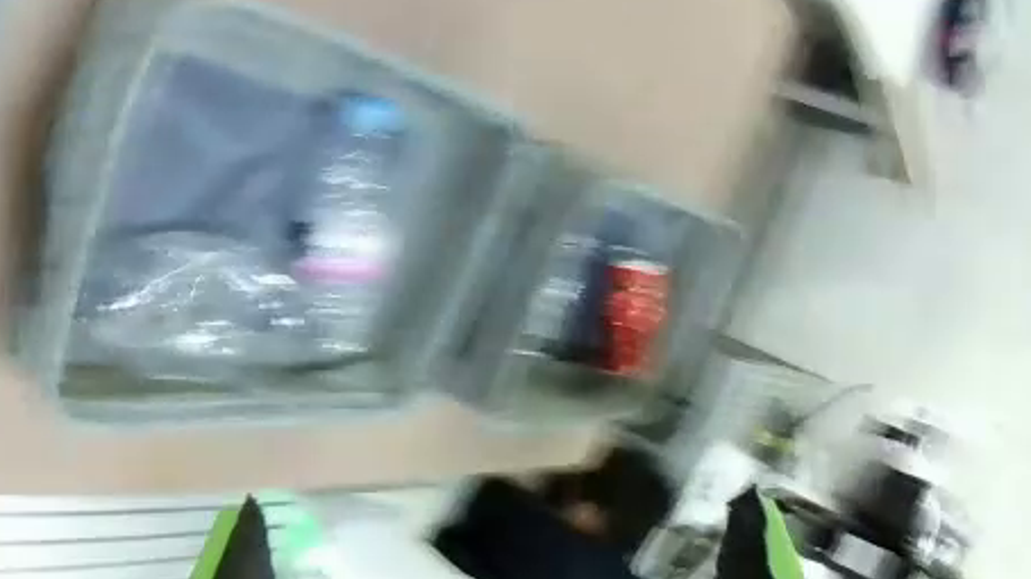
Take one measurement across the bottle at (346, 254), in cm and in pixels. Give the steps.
Real span ≈ 17.1 cm
Edges: (324, 352), (382, 97)
Span in pixels = √((382 − 324)² + (352 − 97)²) = 262 px
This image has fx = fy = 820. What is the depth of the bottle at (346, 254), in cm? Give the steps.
Distance = focal length × real span ÷ span in pixels = 820 × 17.1 ÷ 262 = 53.5 cm
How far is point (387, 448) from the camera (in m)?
0.696
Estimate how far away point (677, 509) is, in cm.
180.6
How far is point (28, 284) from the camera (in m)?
0.387
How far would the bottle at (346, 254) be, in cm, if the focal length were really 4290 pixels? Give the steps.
Distance = focal length × real span ÷ span in pixels = 4290 × 17.1 ÷ 262 = 280.0 cm
